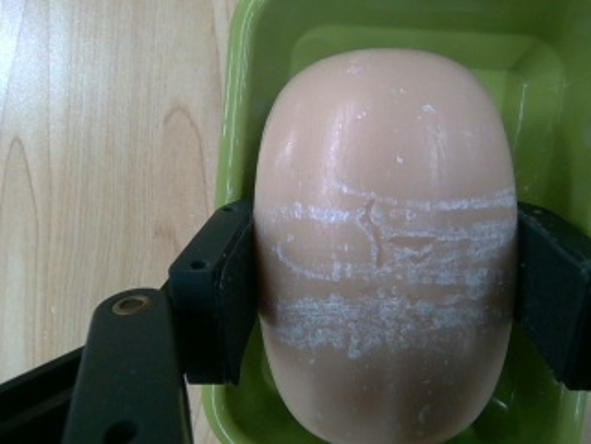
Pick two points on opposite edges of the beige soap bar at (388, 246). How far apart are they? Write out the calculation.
True span ≈ 4.9 cm
Endpoints: (257, 246), (514, 246)
Span in the image = 514 − 257 = 257 px
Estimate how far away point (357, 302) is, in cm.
7.0
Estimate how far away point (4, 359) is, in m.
0.158
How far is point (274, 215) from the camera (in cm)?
7.4
